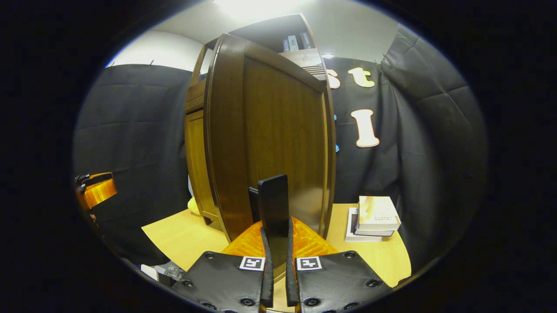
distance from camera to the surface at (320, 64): 27.7 cm
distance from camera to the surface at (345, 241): 42.8 cm
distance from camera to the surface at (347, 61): 84.7 cm
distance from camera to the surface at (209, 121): 10.4 cm
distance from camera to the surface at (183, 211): 69.1 cm
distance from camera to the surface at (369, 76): 78.3 cm
